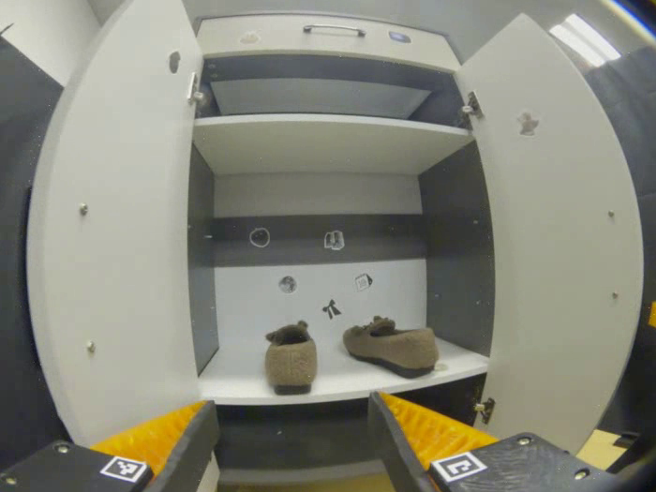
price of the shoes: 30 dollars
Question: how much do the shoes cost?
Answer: 30 dollars

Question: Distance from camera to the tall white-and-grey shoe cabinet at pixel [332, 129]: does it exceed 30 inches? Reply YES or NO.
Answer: NO

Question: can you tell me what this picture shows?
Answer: an open white and dark grey cabinet with a pair of brown shoes on a shelf, seen from behind two gripper fingers with orange parts.

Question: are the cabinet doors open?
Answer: yes, both are open

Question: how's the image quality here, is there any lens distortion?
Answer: it's fairly clear but a bit soft, with strong fisheye distortion curving the straight edges.

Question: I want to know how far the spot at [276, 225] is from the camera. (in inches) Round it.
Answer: about 27 inches

